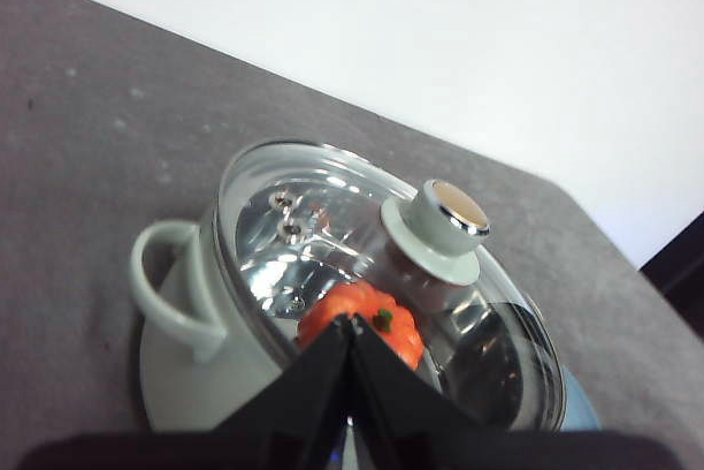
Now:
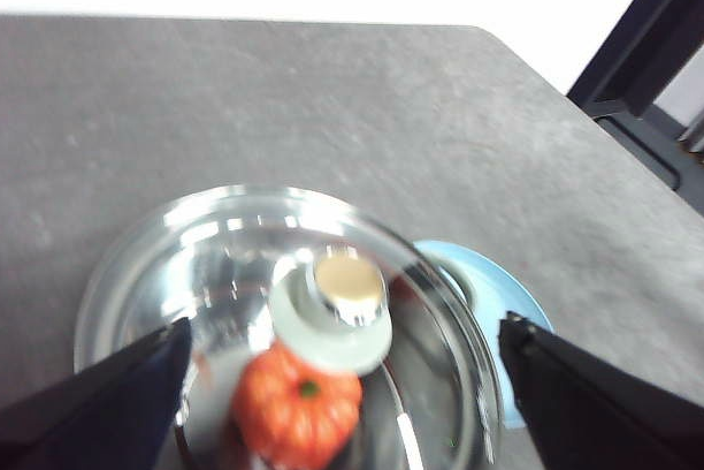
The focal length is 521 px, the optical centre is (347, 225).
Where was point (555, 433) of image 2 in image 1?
on the gripper
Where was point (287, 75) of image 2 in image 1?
[385, 153]
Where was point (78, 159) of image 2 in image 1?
[207, 141]
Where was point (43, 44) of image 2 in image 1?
[204, 63]
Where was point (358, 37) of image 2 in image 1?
[449, 152]
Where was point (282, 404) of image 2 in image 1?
hidden
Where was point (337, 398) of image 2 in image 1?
[405, 338]
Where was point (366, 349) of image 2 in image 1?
[459, 267]
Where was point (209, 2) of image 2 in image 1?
[337, 84]
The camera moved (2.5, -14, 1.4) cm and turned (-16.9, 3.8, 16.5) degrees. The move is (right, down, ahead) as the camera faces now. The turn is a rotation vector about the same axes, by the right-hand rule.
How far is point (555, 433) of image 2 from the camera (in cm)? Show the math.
In image 1: it moves with the camera, so can't triangulate
Depth ≈ 10.7 cm
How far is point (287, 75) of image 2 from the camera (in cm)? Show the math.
In image 1: (385, 153)
Lens distortion: small
With the camera's turn undone = (385, 153) rotated by (16.9, -3.8, -16.5) degrees = (305, -17)
Disparity in y = -17 - 75 = -92 px
Pixels from centre = -17 - 225 = -242 px
Depth = (focal length · move down - pixels from centre · move ahead) / disparity = (521 · (-14) - (-242) · 1.4) / (-92) = (-7294 - (-338.8)) / (-92) = -6955.2 / (-92) = 75.6 cm
